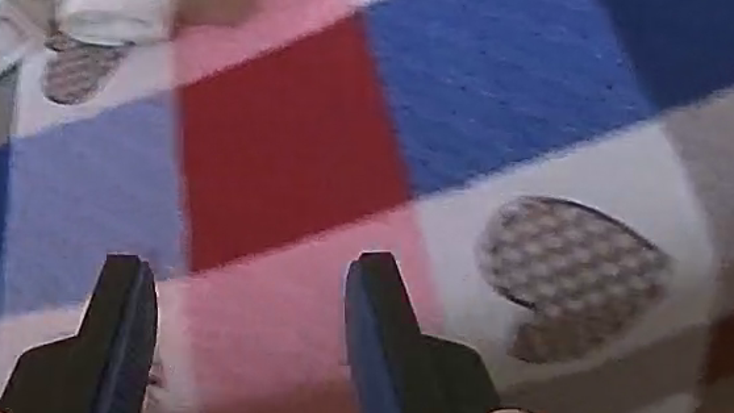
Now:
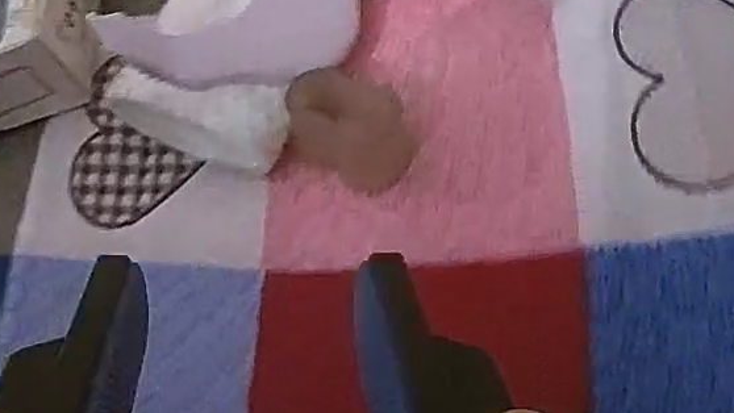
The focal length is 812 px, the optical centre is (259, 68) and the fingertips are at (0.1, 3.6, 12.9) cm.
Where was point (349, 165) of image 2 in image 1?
[217, 13]
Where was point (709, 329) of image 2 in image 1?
[445, 23]
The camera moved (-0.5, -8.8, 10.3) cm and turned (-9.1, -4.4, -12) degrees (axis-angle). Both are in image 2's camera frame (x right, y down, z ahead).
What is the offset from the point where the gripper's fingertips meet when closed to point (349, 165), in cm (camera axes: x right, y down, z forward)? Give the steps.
Same point in image 1: (217, 13)
Lens distortion: small
Corrected for the turn = (217, 13) rotated by (9.1, 4.4, 12) degrees = (305, -119)
Disparity in y = -119 - 165 = -284 px
Pixels from centre = -119 - 68 = -187 px
Depth = (focal length * move down - pixels from centre * move ahead) / disparity = (812 * (-8.8) - (-187) * 10.3) / (-284) = (-7145.6 - (-1926.1)) / (-284) = -5219.5 / (-284) = 18.4 cm
Right of the camera = (x - centre x) * depth / focal length = (349 - 259) * 18.4 / 812 = 2.0 cm
Down from the camera = (y - centre y) * depth / focal length = (165 - 68) * 18.4 / 812 = 2.2 cm
From the fingertips = (right, down, depth) - fingertips = (2.0, 2.2, 18.4) - (0.1, 3.6, 12.9) = (1.9, -1.4, 5.5) cm
Between the fingers? no
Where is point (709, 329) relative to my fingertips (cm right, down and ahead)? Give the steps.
Same point in image 1: (445, 23)
Lens distortion: too large to triangulate
Depth by eye: about 13.3 cm
Right of the camera: about 8.7 cm
Down from the camera: about 5.0 cm
From the fingertips = (right, down, depth) - fingertips = (8.7, 5.0, 13.3) - (0.1, 3.6, 12.9) = (8.6, 1.4, 0.4) cm
Between the fingers? no
